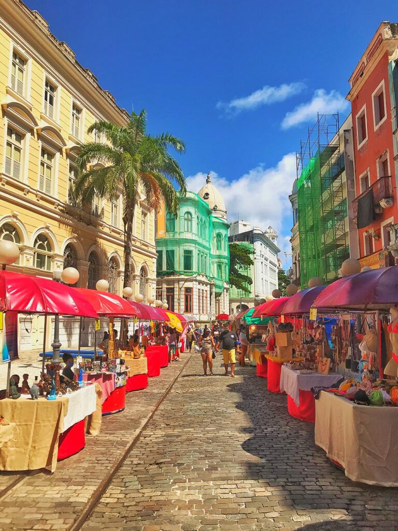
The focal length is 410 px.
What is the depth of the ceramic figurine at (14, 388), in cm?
572.3
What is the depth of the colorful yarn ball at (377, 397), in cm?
489.5
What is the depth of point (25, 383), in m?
6.094
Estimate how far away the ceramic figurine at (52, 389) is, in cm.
570.7
